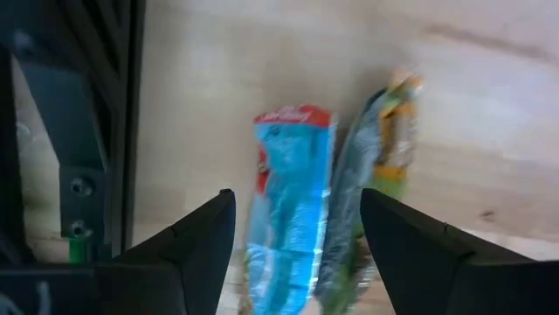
- distance from camera to the bright blue bar at (288, 201)? Give it in cm. Answer in JSON.
- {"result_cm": 11.5}
- distance from camera to the silver-green bar at (371, 175)? Give it in cm. Answer in JSON.
- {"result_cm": 12.1}
- Gripper needs to face the silver-green bar at (371, 175). What's the shift across and up/down? Give it in cm. Answer in JSON. Use signs: + is right and down.
- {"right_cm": 2.9, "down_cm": -0.5}
- How much left-right adjustment before the fingers are lined up with the bright blue bar at (288, 201)? Give it in cm. Answer in JSON. Use signs: + is right.
- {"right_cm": -0.6}
